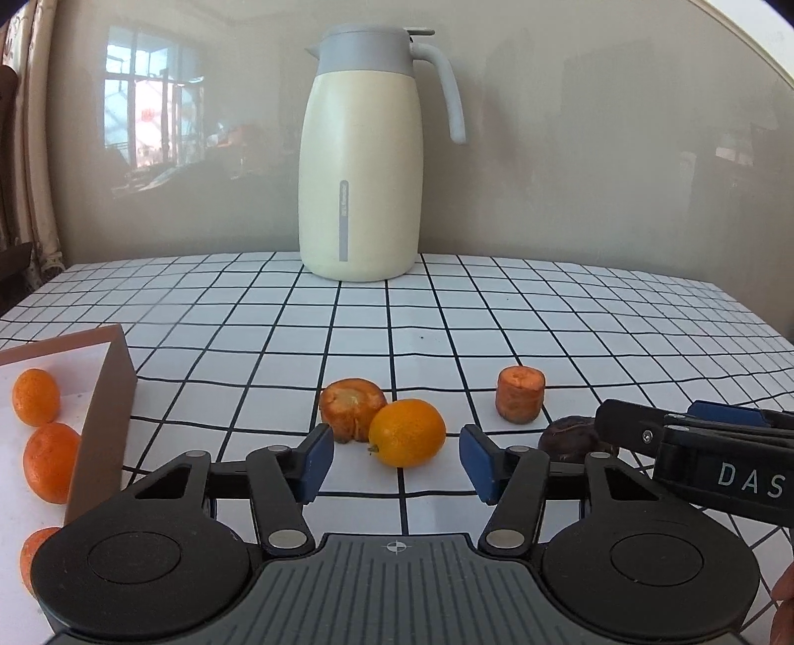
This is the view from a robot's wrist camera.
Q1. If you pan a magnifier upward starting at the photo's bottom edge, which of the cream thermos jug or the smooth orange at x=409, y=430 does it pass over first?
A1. The smooth orange.

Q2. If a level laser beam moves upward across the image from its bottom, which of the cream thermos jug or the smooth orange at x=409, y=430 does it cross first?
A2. The smooth orange.

